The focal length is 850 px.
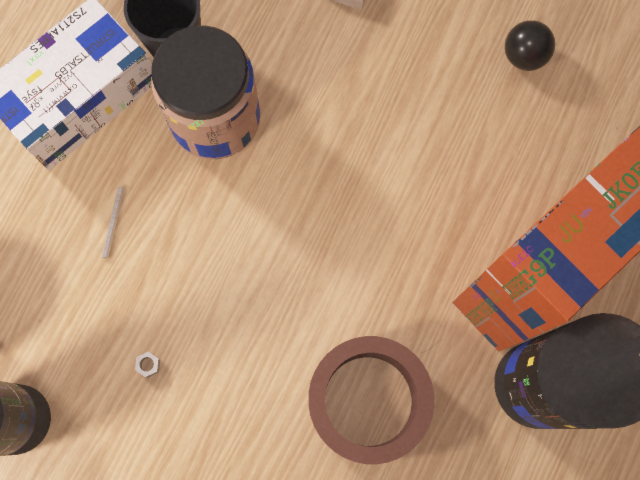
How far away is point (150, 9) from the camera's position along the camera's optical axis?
0.776 m

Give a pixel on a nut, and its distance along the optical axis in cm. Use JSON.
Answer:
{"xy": [142, 359], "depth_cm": 74.5}

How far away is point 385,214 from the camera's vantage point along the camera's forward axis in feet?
2.564

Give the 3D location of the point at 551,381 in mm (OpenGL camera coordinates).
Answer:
(154, -94, -568)

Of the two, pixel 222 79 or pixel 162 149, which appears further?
pixel 162 149

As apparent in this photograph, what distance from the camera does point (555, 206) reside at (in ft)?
1.840

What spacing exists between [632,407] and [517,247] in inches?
4.81

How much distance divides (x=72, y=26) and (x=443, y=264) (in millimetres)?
392

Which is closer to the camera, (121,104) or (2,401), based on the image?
(2,401)

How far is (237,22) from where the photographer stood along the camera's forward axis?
2.700 feet

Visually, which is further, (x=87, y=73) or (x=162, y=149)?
(x=162, y=149)

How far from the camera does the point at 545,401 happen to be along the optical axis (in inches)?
23.60

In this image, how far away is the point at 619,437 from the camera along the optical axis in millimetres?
738

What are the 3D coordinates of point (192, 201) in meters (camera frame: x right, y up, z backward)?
(-0.117, 0.035, -0.784)

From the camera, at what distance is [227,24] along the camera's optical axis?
0.822 m

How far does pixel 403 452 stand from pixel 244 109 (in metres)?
0.311

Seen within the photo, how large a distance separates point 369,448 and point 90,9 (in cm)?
45.1

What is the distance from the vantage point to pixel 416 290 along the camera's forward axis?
0.766 meters
